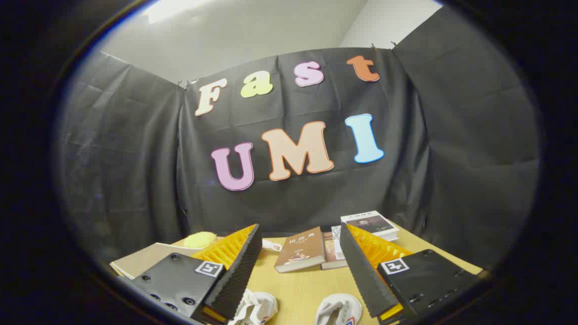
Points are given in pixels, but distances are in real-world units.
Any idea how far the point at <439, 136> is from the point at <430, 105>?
About 240 mm.
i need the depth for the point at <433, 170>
About 731 mm.
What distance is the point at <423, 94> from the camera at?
About 717 mm.
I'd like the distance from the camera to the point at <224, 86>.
About 1107 mm.
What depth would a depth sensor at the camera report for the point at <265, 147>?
About 1000 mm.
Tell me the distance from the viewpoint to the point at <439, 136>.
About 663 mm.
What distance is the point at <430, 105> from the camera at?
About 686 mm.
